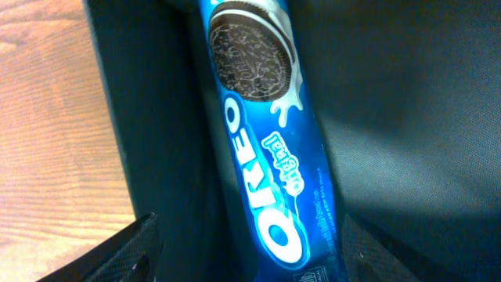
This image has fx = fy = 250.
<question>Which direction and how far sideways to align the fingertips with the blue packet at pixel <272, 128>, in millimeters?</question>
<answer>11 mm to the right.</answer>
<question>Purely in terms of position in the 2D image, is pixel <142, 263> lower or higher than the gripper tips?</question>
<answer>Lower.</answer>
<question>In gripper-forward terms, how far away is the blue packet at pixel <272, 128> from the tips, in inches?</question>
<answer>1.5 in.</answer>
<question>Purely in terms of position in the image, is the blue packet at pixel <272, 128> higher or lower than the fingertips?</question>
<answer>Higher.</answer>
